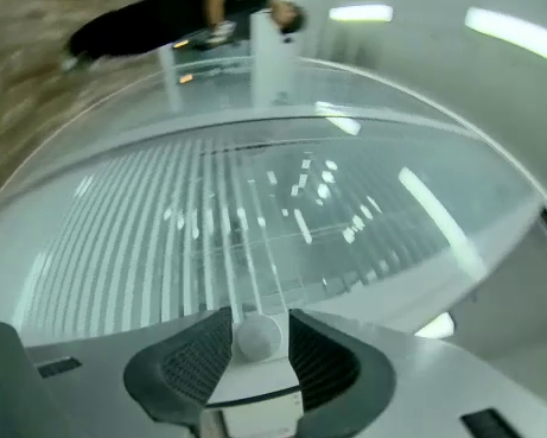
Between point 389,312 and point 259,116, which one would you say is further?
point 259,116

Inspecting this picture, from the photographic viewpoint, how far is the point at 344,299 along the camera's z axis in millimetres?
133

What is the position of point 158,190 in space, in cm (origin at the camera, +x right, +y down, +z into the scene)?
(-18.4, -4.7, 25.1)

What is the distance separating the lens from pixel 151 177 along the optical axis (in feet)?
0.887

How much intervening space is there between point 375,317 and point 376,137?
392mm

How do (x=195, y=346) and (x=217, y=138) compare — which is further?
(x=217, y=138)

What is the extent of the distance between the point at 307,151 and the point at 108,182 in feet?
1.285

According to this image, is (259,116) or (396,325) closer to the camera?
(396,325)

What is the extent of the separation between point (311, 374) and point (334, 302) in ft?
0.211

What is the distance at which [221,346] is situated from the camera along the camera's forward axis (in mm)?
85

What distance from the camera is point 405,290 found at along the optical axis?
0.441 ft

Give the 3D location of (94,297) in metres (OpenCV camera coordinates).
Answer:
(-0.201, 0.090, 0.135)

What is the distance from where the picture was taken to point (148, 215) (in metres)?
0.219

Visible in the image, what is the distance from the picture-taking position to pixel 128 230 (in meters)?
0.200

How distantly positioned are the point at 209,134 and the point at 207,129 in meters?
0.023

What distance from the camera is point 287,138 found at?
344 mm

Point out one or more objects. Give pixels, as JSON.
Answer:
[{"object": "white control knob", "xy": [254, 341]}]

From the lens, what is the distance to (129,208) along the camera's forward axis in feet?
0.742
